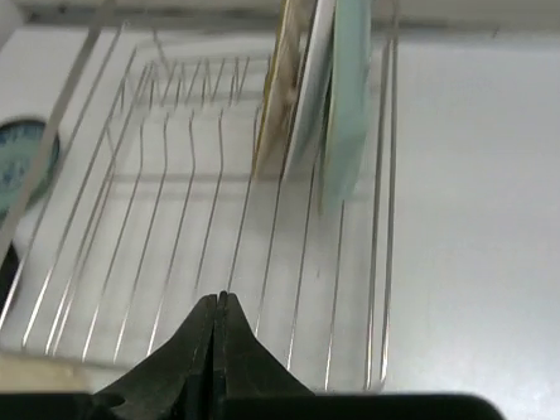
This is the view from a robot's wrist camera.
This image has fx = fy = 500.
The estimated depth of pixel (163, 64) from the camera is 610 millimetres.
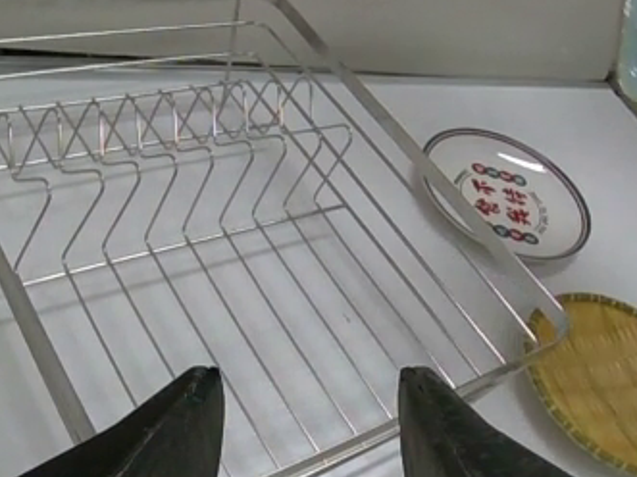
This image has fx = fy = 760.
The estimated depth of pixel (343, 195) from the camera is 676 millimetres.
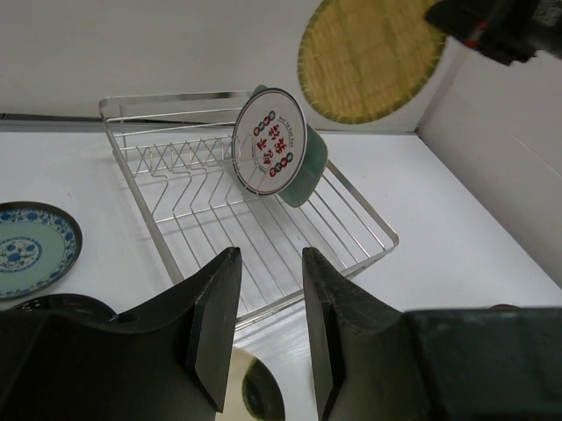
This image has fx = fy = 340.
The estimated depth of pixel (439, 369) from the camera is 31 millimetres.
